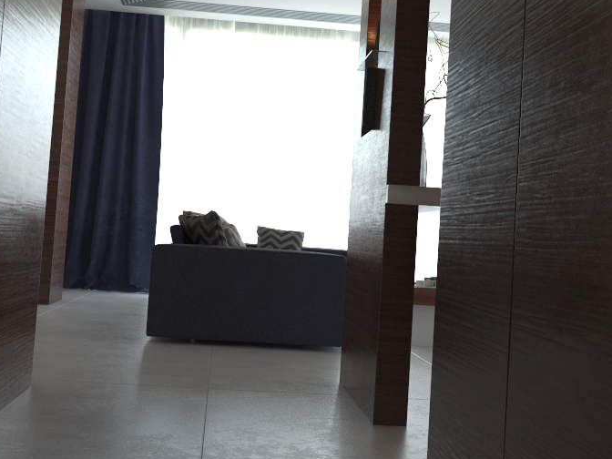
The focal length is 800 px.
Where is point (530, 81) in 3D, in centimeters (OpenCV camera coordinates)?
(39, -26, 140)

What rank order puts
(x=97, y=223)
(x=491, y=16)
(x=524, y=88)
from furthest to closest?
1. (x=97, y=223)
2. (x=491, y=16)
3. (x=524, y=88)

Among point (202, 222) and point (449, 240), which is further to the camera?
point (202, 222)

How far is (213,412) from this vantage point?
102 inches

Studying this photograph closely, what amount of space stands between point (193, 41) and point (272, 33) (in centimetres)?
75

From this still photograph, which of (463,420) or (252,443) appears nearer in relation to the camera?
(463,420)

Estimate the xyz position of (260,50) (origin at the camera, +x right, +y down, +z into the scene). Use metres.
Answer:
(-0.43, -1.69, 7.53)

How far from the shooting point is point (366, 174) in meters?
2.96

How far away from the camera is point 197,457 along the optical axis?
2.05 m

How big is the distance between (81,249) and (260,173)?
70.1 inches

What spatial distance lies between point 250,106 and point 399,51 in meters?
4.93

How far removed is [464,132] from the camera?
1769 millimetres

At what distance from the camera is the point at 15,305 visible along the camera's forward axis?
8.14 ft

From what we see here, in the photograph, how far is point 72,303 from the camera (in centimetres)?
583

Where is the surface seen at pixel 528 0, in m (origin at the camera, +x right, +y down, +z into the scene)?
(0.39, -0.41, 1.42)

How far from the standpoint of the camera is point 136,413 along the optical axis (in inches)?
98.4

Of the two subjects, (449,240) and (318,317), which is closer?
(449,240)

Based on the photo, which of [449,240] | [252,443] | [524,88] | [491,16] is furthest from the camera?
[252,443]

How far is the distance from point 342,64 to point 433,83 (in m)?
0.88

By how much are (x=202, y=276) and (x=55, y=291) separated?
7.03ft

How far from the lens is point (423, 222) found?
7622 mm

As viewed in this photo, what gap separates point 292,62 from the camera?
7562mm

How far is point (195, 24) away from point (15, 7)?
17.7 feet
